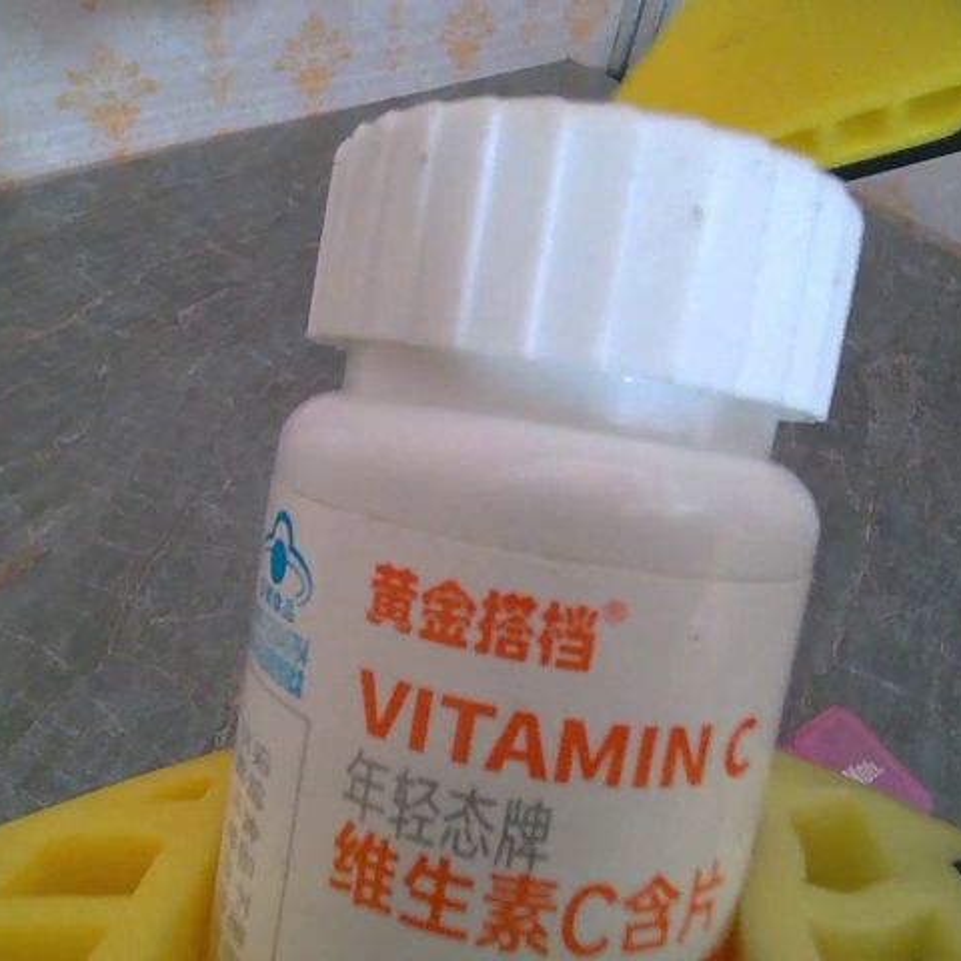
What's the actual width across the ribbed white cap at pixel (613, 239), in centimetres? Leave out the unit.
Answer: 1.6
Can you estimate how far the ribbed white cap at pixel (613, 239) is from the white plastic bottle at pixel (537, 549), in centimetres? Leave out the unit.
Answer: 2.0
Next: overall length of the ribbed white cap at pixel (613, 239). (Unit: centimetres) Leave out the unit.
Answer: 4.0
